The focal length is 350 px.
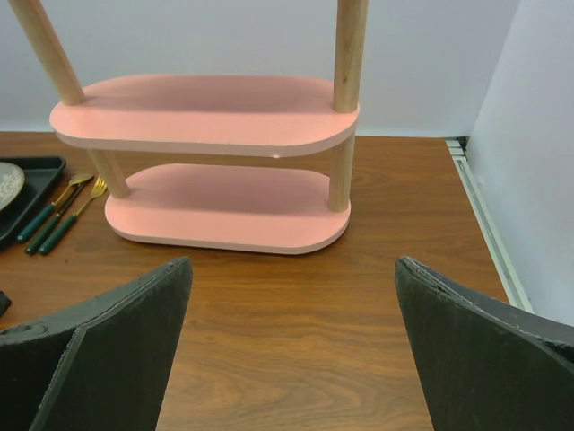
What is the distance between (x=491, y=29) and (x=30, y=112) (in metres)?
0.96

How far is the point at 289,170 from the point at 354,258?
0.20 metres

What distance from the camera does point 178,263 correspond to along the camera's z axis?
13.5cm

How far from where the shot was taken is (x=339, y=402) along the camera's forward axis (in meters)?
0.37

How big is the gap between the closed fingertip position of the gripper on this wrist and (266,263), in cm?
36.4

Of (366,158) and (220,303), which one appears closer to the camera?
(220,303)

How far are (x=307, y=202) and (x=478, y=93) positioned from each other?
41.7cm

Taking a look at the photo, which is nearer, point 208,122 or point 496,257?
point 208,122

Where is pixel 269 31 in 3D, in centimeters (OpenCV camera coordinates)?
(-4.4, -33.9, 62.8)

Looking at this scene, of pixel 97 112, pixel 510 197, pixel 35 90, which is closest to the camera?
pixel 97 112

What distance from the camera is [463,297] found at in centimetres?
9.5

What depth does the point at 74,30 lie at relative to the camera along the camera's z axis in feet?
2.15

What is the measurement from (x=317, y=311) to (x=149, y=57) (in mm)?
579

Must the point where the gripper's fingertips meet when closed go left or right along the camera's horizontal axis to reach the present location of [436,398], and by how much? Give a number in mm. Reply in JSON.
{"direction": "right", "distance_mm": 44}

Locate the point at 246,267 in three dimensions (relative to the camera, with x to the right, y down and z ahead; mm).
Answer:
(-68, 66, 505)

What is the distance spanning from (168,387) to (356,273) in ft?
0.90

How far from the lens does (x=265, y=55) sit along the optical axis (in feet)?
2.16

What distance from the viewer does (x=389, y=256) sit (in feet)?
1.67

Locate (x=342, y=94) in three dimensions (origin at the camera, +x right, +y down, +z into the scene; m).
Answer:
(0.055, -0.145, 0.404)

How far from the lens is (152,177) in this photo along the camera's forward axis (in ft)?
2.02

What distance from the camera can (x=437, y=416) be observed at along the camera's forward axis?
0.10 m

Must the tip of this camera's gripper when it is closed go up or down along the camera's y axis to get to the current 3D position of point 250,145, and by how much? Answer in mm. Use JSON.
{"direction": "up", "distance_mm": 99}

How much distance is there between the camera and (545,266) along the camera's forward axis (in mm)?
473

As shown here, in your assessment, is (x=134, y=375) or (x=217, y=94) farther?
(x=217, y=94)

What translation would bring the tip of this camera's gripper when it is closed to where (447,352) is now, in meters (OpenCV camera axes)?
(0.044, 0.018, -0.053)

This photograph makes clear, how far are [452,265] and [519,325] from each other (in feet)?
1.50

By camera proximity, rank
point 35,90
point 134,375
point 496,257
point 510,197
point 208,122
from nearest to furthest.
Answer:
point 134,375 → point 208,122 → point 496,257 → point 510,197 → point 35,90
